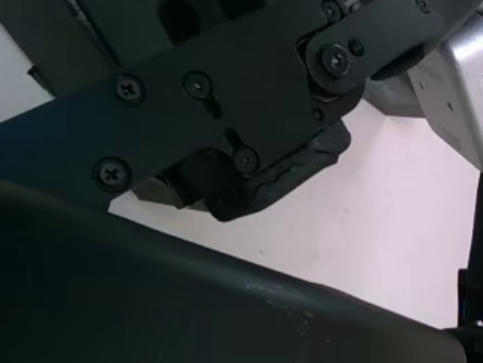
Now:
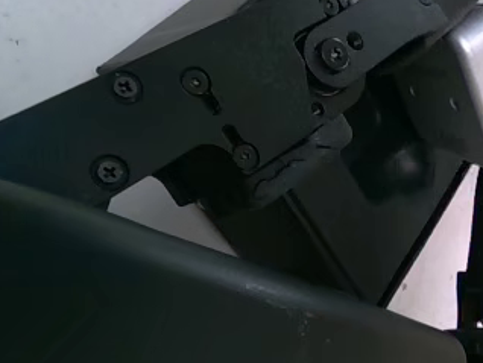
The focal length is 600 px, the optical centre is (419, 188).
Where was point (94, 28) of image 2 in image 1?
out of view
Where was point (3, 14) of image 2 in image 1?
out of view
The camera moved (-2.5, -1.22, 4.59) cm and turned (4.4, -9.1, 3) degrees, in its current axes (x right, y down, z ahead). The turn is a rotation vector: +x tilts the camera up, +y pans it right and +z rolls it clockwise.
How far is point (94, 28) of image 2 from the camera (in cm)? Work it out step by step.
Same point in image 1: out of view, so can't triangulate
Estimated depth: about 13.8 cm
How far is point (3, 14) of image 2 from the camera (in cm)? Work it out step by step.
Same point in image 1: out of view, so can't triangulate
Estimated depth: about 12.3 cm
